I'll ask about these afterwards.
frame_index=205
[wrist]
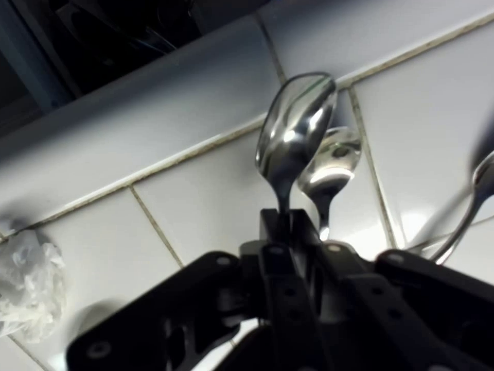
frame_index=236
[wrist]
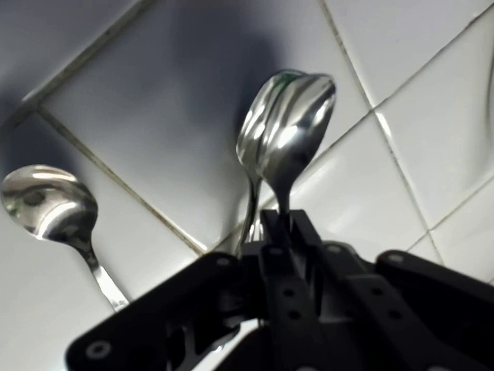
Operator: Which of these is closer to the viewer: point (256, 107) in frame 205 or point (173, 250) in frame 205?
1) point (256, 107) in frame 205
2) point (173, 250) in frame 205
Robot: 1) point (256, 107) in frame 205
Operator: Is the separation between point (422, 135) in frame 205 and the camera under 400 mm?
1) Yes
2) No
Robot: 1) Yes
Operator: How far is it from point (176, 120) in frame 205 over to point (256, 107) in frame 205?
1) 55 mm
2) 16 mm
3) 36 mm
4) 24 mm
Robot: 3) 36 mm
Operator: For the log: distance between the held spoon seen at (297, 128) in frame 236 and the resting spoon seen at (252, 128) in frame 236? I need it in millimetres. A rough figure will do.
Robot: 18 mm
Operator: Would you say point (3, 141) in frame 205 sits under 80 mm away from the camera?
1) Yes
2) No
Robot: 2) No
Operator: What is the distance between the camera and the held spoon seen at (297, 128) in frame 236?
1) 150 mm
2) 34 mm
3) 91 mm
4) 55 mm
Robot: 1) 150 mm
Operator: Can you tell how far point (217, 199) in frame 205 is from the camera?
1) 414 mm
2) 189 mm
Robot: 2) 189 mm
